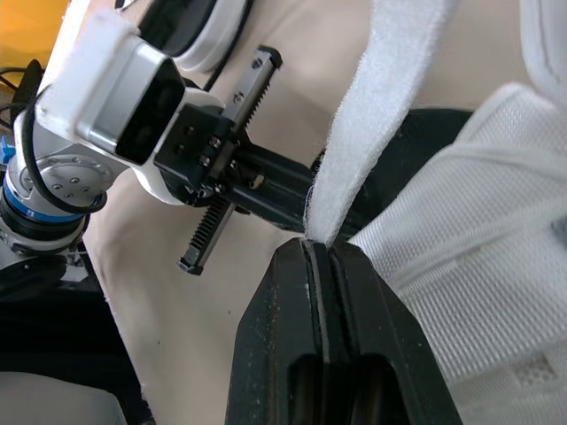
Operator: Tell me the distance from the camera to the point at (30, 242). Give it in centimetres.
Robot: Approx. 26.1 cm
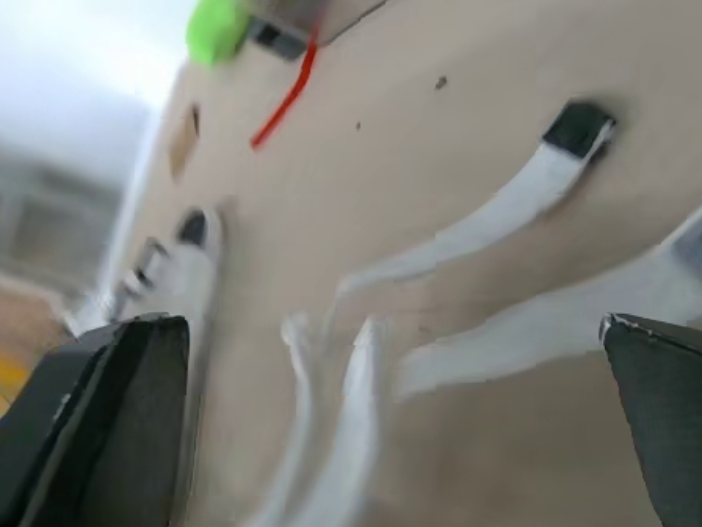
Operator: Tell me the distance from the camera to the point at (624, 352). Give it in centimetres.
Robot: Approx. 9.8 cm
